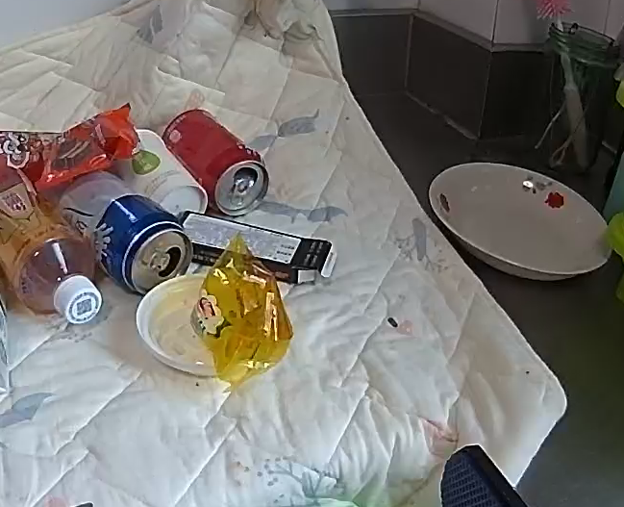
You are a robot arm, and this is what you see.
Input: i need the depth for the yellow wrapper at (242,320)
Output: 0.358 m
Input: i need the depth for the red can at (215,162)
Output: 0.500 m
Input: i need the depth for the white bowl at (521,219)
Output: 0.568 m
